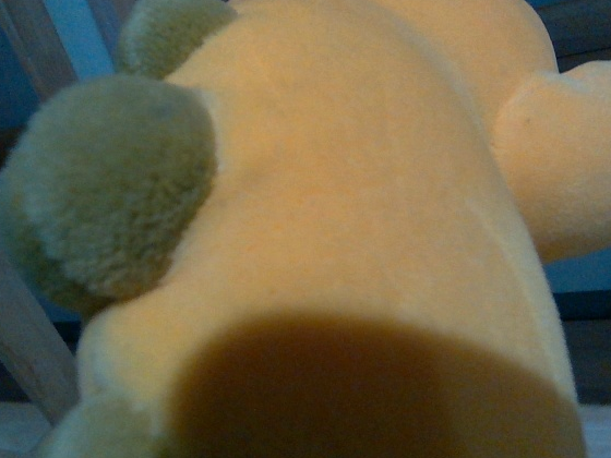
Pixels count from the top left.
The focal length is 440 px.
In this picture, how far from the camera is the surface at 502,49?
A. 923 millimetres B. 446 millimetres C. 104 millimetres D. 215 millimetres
C
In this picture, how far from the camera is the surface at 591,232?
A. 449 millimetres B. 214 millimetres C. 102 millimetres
C
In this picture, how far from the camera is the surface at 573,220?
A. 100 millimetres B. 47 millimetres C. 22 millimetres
A
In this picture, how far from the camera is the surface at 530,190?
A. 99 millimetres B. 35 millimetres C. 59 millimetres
A
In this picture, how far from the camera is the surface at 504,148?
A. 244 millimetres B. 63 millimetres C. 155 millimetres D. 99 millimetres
D
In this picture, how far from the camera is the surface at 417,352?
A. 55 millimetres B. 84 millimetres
A
